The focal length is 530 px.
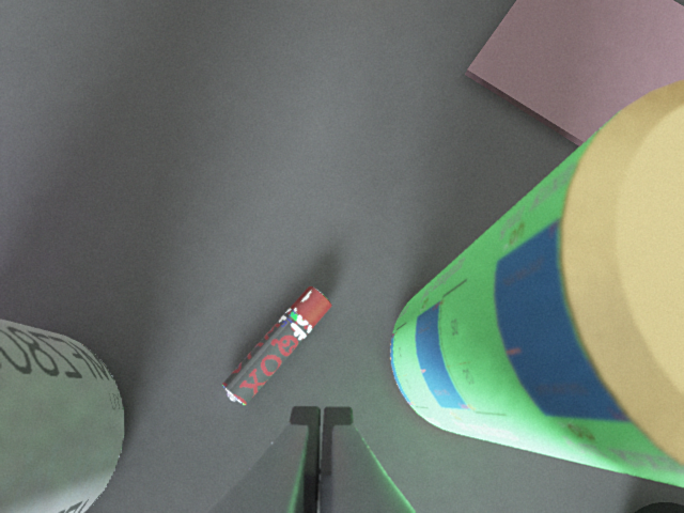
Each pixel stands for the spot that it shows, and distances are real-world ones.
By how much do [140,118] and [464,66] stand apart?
131mm

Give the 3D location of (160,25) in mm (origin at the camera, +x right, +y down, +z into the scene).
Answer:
(-73, -93, 214)

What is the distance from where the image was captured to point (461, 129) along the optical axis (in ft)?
0.693

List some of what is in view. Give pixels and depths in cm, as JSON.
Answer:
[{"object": "can", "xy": [569, 309], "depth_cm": 6.1}, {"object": "tile", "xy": [581, 59], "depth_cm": 21.9}, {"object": "battery", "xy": [276, 345], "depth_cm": 17.4}]

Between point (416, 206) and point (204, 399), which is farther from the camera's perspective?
point (416, 206)

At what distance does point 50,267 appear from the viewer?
0.610ft

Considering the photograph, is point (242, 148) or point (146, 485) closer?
point (146, 485)

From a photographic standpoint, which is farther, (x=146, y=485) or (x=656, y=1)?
(x=656, y=1)

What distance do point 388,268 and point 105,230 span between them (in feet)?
0.338

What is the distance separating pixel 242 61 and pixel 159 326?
10.8 centimetres

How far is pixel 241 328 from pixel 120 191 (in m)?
0.068

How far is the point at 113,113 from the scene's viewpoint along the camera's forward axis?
7.97 inches

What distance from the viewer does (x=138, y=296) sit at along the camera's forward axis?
0.186 metres

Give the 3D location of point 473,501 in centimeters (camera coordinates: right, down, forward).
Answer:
(4.4, 8.1, 17.6)

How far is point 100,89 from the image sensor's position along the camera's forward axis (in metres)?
0.205

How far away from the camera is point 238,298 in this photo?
0.188 metres

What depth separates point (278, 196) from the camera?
199 mm

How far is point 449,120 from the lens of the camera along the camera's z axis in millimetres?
212
